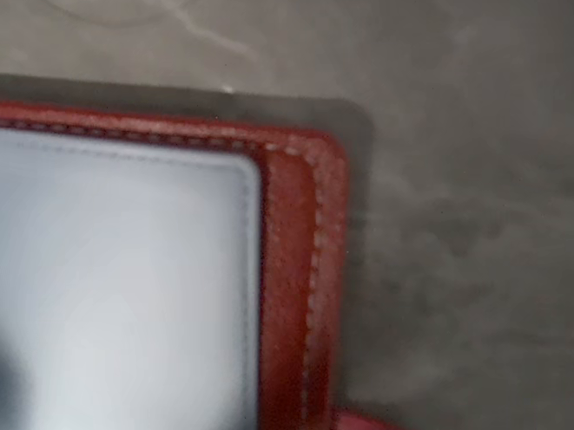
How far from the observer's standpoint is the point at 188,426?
89 millimetres

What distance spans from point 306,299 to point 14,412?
55 millimetres

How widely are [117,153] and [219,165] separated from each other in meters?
0.014

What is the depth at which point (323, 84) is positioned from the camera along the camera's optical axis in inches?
2.74

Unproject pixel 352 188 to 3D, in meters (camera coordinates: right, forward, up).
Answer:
(0.008, 0.073, 0.003)

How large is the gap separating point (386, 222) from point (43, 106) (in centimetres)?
4.8

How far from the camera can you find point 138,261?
0.269 feet

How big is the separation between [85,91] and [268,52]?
0.026 m

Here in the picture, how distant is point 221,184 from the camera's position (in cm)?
7.6

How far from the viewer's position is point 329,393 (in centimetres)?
8.3

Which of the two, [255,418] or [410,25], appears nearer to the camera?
[410,25]

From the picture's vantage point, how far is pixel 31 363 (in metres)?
0.092

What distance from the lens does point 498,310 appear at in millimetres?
75

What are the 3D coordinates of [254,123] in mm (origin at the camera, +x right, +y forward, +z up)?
(-4, 73, 11)

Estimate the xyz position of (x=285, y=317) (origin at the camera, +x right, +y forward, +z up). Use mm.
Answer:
(-1, 81, -13)

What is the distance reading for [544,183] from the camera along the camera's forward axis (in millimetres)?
69

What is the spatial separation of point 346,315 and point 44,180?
45 millimetres

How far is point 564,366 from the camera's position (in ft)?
0.249

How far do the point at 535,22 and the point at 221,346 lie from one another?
0.054 metres
